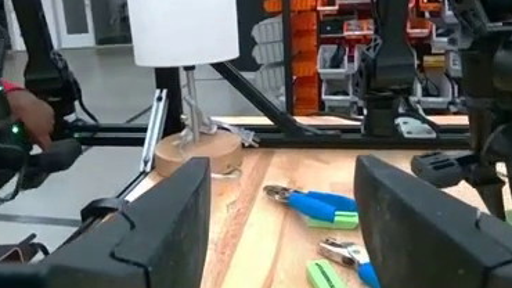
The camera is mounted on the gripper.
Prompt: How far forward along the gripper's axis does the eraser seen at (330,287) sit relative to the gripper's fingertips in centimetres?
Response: 21.4

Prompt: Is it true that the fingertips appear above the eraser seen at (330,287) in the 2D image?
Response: yes

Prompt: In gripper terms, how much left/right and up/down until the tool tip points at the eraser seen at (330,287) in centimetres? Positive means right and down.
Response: [7.0, 23.9]

